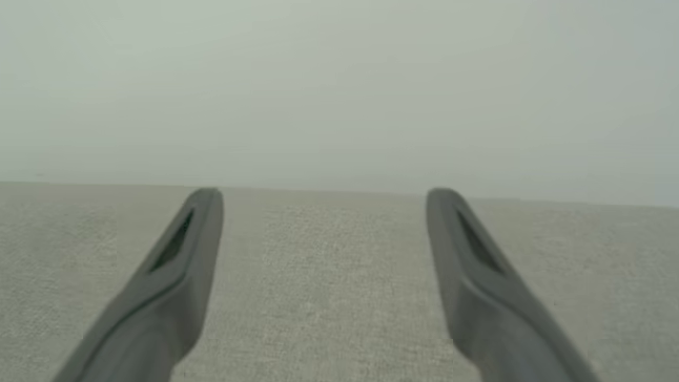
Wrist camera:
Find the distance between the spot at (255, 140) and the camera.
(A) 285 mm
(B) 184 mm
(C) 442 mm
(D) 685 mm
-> D
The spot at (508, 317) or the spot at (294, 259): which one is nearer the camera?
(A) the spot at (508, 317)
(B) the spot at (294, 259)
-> A
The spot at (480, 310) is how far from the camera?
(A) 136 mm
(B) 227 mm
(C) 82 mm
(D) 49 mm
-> C
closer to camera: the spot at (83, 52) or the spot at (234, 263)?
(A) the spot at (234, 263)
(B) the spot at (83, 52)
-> A
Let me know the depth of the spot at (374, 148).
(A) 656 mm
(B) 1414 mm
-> A
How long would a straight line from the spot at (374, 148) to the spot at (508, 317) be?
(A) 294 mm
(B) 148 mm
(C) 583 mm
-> C
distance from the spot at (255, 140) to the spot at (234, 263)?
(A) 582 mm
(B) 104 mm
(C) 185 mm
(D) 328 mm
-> D
